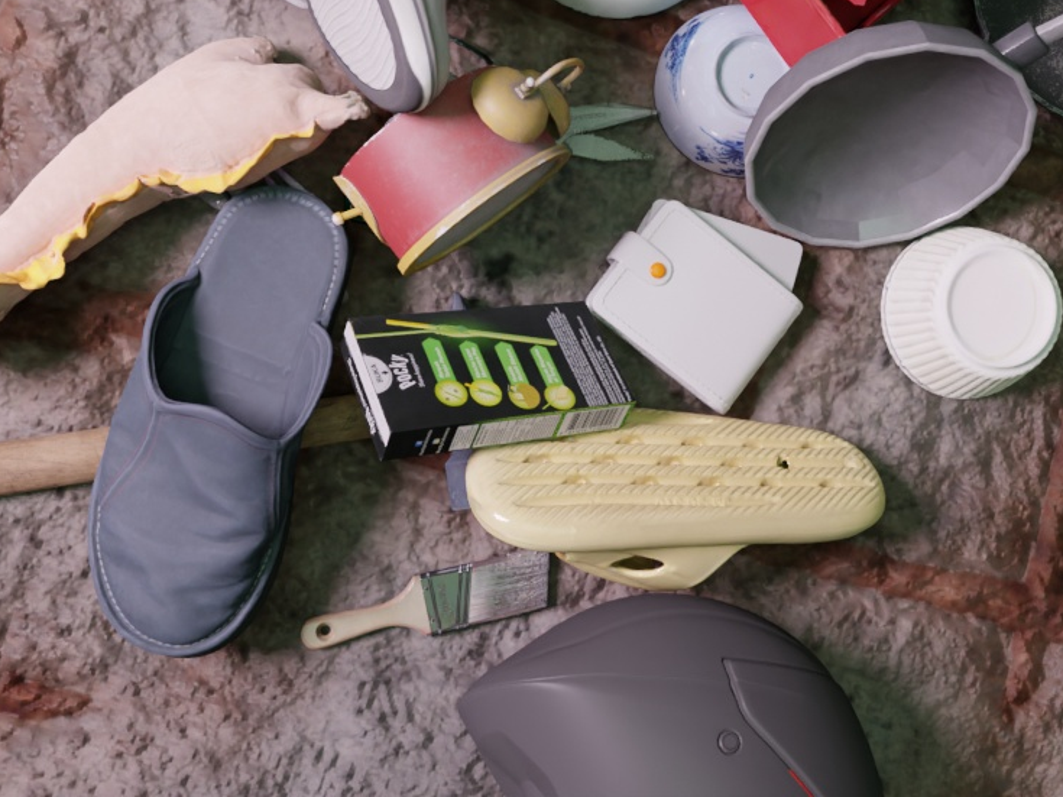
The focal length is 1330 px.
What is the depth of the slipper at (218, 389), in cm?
71.5
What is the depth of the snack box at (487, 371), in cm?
75.3
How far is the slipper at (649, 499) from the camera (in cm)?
79.6
